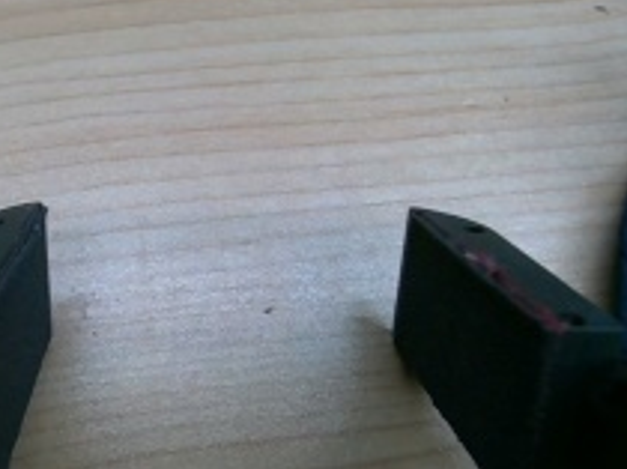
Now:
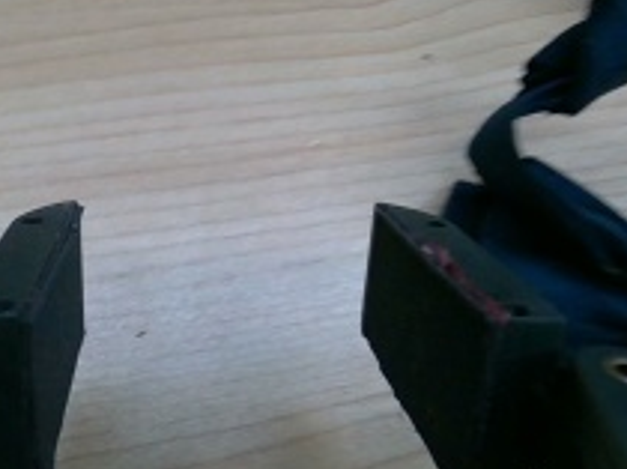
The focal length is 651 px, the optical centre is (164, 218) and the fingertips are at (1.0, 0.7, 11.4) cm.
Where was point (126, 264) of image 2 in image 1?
[251, 229]
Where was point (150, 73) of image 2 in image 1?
[277, 16]
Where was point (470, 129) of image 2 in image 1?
out of view
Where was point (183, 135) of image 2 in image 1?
[315, 87]
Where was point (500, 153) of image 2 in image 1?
out of view
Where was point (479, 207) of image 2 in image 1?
out of view
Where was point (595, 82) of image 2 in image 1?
out of view
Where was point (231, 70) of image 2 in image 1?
[369, 16]
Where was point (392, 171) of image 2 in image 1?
[561, 140]
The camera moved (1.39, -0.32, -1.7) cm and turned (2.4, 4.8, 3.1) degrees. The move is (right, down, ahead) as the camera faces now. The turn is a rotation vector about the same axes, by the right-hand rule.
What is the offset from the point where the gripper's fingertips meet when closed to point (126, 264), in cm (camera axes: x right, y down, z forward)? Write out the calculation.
In image 1: (251, 229)
Lens distortion: small
Corrected for the turn = (251, 229) rotated by (-2.4, -4.8, -3.1) degrees = (197, 253)
Parallax in x = 197 - 126 = 71 px
Pixels from centre = 197 - 164 = 33 px
Depth = (focal length × move right - pixels from centre × move ahead) / parallax = (651 × 1.39 - 33 × (-1.7)) / 71 = (904.89 - (-56.1)) / 71 = 960.99 / 71 = 13.5 cm
Right of the camera = (x - centre x) × depth / focal length = (126 - 164) × 13.5 / 651 = -0.8 cm
Down from the camera = (y - centre y) × depth / focal length = (264 - 218) × 13.5 / 651 = 1.0 cm
Offset = (right, down, depth) - fingertips = (-0.8, 1.0, 13.5) - (1.0, 0.7, 11.4) = (-1.8, 0.3, 2.1) cm
Between the fingers? no
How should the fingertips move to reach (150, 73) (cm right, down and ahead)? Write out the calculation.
In image 1: (277, 16)
Lens distortion: small
Corrected for the turn = (277, 16) rotated by (-2.4, -4.8, -3.1) degrees = (210, 43)
Parallax in x = 210 - 150 = 60 px
Pixels from centre = 210 - 164 = 46 px
Depth = (focal length × move right - pixels from centre × move ahead) / parallax = (651 × 1.39 - 46 × (-1.7)) / 60 = (904.89 - (-78.2)) / 60 = 983.09 / 60 = 16.4 cm
Right of the camera = (x - centre x) × depth / focal length = (150 - 164) × 16.4 / 651 = -0.4 cm
Down from the camera = (y - centre y) × depth / focal length = (73 - 218) × 16.4 / 651 = -3.7 cm
Offset = (right, down, depth) - fingertips = (-0.4, -3.7, 16.4) - (1.0, 0.7, 11.4) = (-1.4, -4.4, 5.0) cm
Between the fingers? no
